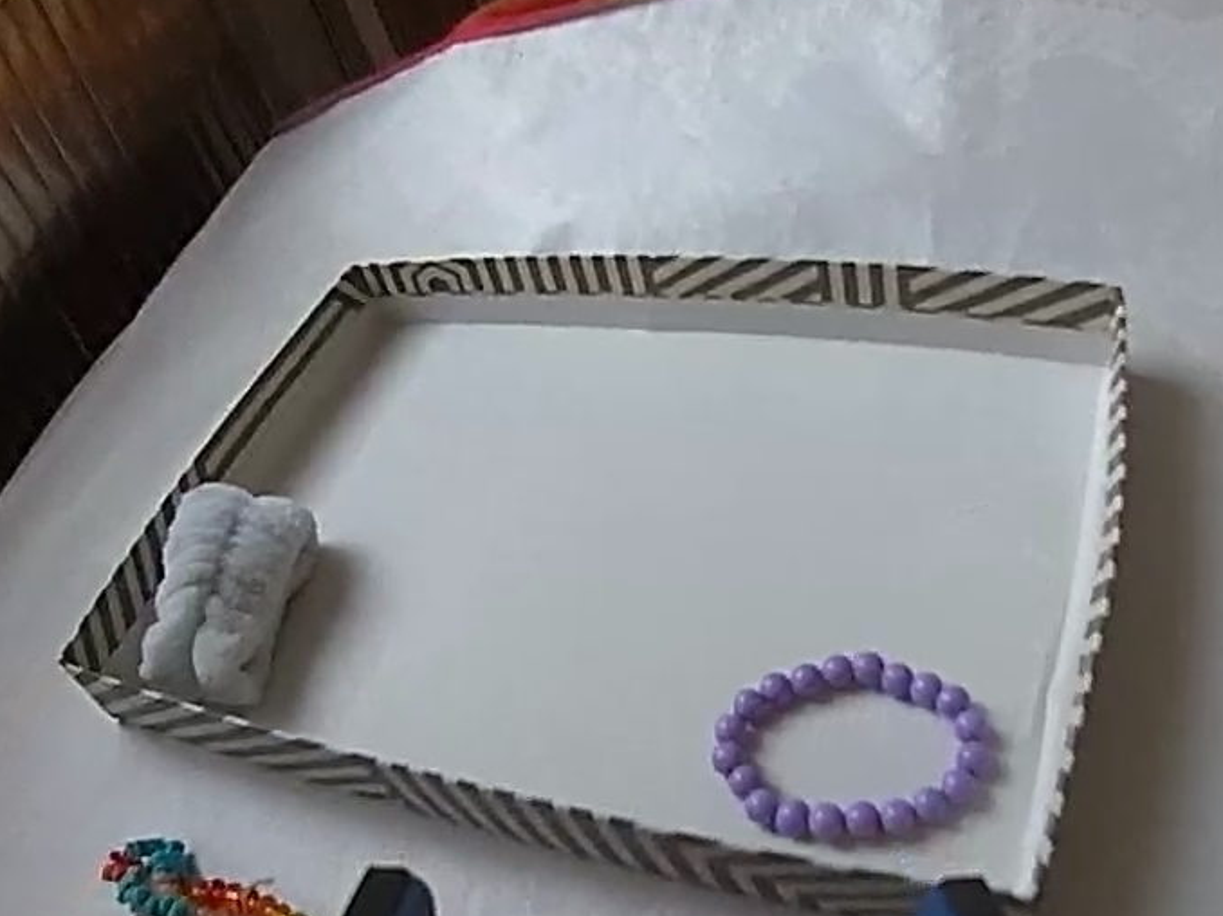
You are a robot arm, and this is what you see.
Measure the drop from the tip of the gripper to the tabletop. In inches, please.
5.7 in
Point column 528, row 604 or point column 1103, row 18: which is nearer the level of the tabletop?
point column 528, row 604
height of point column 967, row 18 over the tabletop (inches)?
2.5 in
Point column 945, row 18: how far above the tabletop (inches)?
2.5 in
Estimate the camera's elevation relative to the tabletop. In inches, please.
10.4 in
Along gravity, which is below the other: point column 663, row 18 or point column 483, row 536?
point column 483, row 536
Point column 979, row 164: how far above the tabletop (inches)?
1.1 in
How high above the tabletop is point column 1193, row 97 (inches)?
1.8 in
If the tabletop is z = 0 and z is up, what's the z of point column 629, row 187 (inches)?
0.9 in
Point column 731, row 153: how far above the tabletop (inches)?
1.2 in
